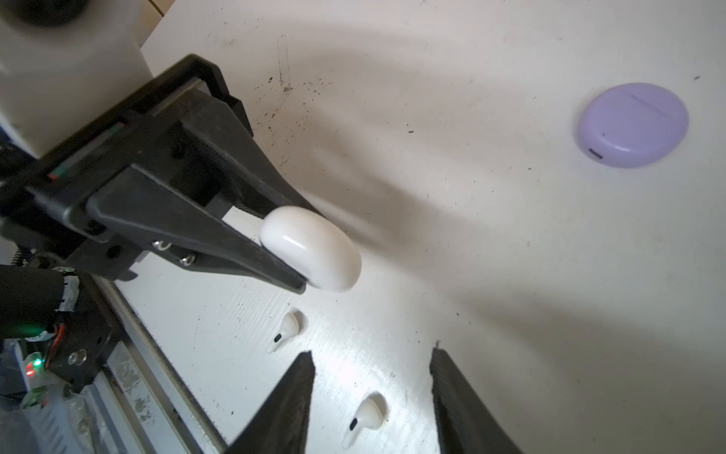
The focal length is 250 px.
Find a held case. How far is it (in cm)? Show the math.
Pixel: (314, 250)
Edges: (271, 212), (356, 282)
Size in the image = √((356 - 271)² + (282 - 212)²) = 110 px
Real size ≈ 4.4 cm
Distance = focal length × real size / size in the image = 250 × 4.4 / 110 = 10.0 cm
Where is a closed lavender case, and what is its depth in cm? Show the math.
Pixel: (632, 124)
Edges: (618, 85), (644, 165)
Size in the image = √((644 - 618)² + (165 - 85)²) = 84 px
Real size ≈ 4.9 cm
Distance = focal length × real size / size in the image = 250 × 4.9 / 84 = 14.6 cm
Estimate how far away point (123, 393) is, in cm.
22.6
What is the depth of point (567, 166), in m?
0.169
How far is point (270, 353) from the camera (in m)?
0.194
